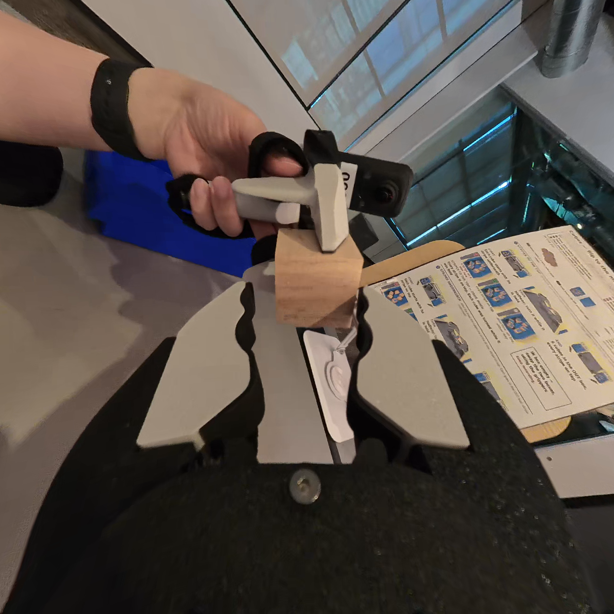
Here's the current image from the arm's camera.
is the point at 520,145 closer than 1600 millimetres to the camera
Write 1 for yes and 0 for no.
0
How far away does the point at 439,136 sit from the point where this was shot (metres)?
3.128 metres
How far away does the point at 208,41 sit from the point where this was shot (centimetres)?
199.3 centimetres
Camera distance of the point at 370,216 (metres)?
4.146 metres
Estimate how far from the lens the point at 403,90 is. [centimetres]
279.8 centimetres
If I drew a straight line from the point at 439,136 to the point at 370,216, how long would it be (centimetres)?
132.4 centimetres
